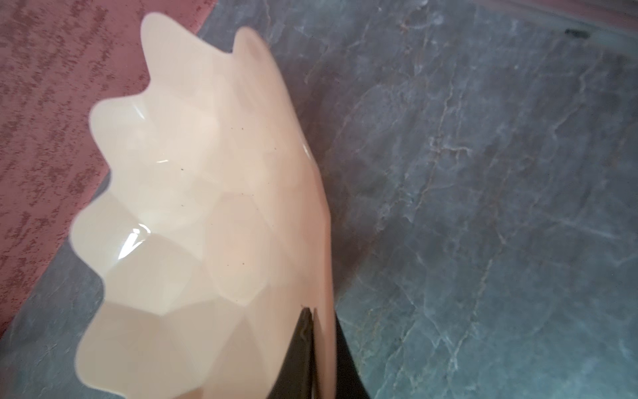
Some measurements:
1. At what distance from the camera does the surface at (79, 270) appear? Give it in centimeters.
31 centimeters
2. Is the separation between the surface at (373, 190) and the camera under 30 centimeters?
yes
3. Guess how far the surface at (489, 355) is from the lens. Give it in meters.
0.11 meters
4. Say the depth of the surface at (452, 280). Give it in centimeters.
12 centimeters
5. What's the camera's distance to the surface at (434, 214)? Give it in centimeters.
13 centimeters
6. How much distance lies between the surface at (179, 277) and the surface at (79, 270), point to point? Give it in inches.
9 inches
